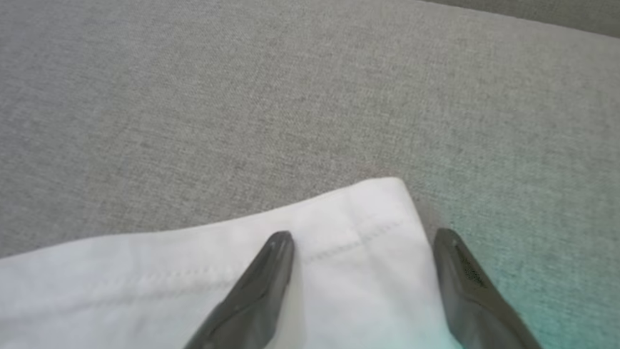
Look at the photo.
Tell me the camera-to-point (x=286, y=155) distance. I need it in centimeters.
11.2
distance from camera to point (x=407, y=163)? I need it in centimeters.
10.4
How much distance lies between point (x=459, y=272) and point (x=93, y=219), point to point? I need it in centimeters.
10.7
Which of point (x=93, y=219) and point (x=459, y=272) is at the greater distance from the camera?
point (x=93, y=219)
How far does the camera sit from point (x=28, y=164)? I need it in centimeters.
12.8
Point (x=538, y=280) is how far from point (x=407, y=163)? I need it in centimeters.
4.8
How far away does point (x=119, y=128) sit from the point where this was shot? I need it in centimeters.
12.7
